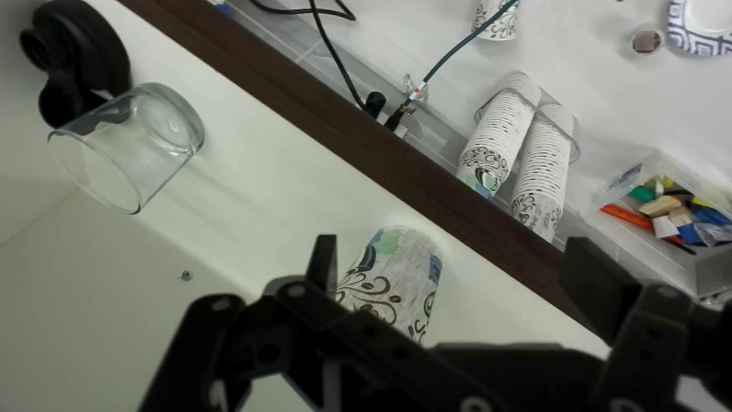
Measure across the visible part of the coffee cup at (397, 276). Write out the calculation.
True size ≈ 6.3 cm
Edges: (359, 257), (436, 295)
Size in the image = √((436 − 359)² + (295 − 257)²) = 86 px
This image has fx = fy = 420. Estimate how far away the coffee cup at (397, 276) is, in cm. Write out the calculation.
Depth = focal length × true size / size in the image = 420 × 6.3 / 86 = 30.8 cm
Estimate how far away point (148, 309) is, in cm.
48.2
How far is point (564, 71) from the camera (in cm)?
85.3
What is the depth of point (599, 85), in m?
0.844
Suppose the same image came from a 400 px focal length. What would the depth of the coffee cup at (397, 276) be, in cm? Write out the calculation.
Depth = focal length × true size / size in the image = 400 × 6.3 / 86 = 29.3 cm
